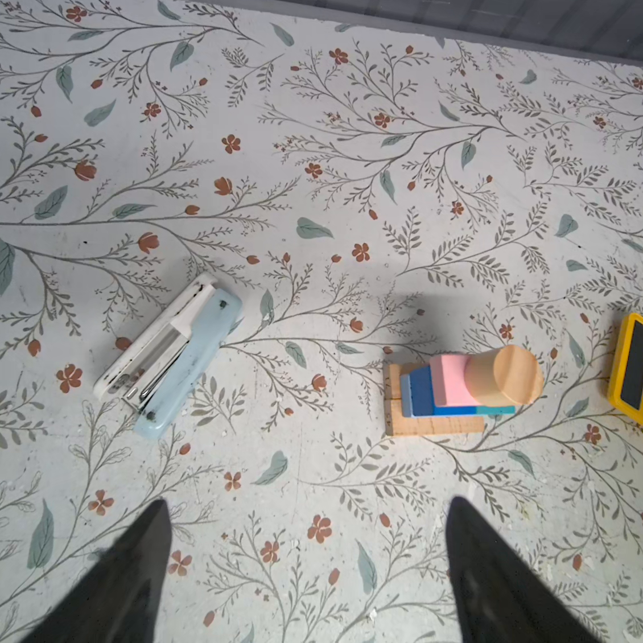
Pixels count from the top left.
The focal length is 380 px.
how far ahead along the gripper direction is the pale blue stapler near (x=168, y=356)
15.0 centimeters
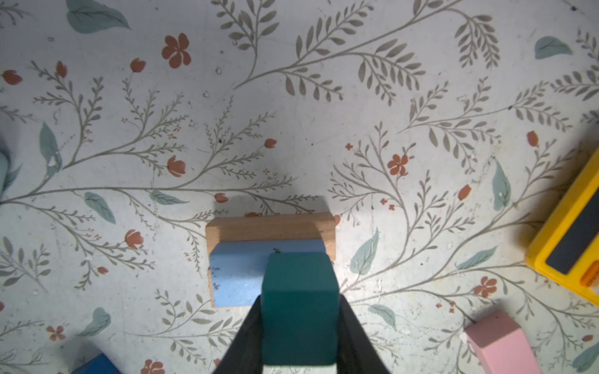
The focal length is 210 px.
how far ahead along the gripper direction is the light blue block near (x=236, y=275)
1.7 centimeters
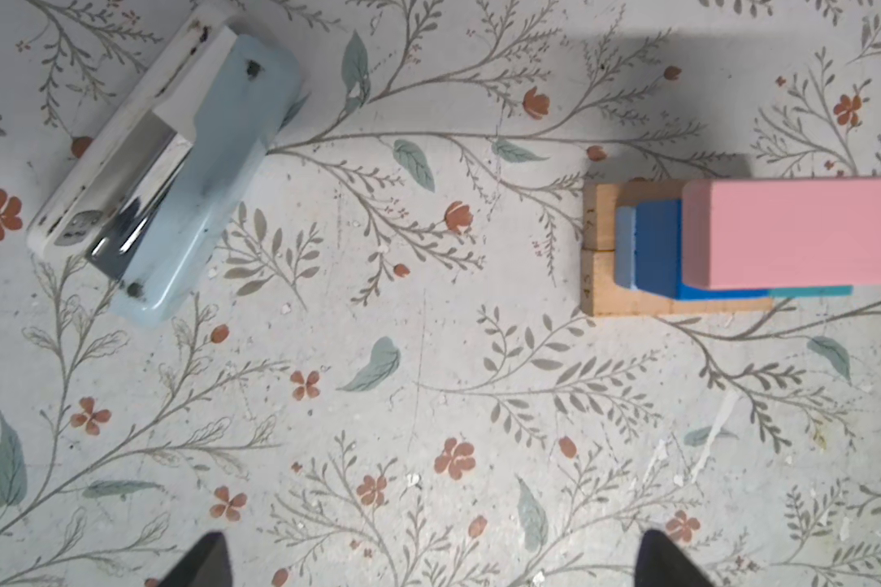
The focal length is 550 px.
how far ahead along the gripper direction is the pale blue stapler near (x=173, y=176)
11.6 centimeters
